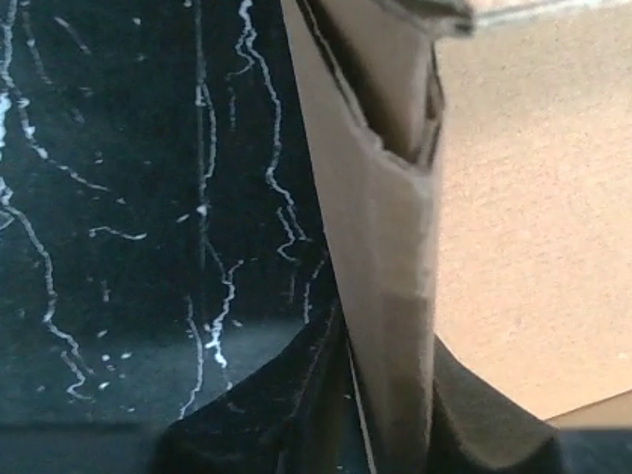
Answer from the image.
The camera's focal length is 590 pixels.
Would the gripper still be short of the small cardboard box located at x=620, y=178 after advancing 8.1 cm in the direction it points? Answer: No
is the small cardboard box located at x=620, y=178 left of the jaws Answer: No
